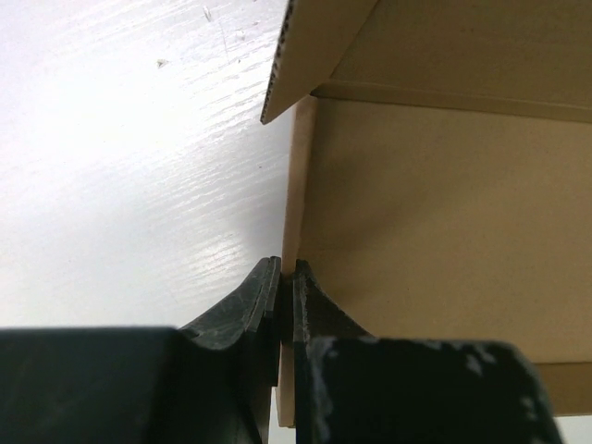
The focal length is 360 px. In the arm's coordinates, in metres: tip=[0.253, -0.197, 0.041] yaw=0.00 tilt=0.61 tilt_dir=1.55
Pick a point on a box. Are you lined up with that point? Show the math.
Box: at (438, 213)
Where the gripper would land if lowered vertically: (289, 252)
Offset right in the picture ~ 0.070 m
Offset up in the picture ~ 0.016 m
Picture right, in the arm's axes = (cos(yaw), sin(yaw)) = (cos(0.00), sin(0.00)) = (1.000, 0.000)
Picture up, in the arm's axes = (-sin(yaw), cos(yaw)) = (0.000, 1.000)
Move = offset right * picture right + offset up * picture up = 0.070 * (1.000, 0.000) + 0.016 * (0.000, 1.000) = (0.070, 0.016) m
Goal = tip + move = (0.253, -0.197) + (0.070, 0.016) = (0.323, -0.181) m
Length of the move = sqrt(0.070**2 + 0.016**2) = 0.072 m
Lined up (within 0.02 m)? 0.072 >= 0.02, so no
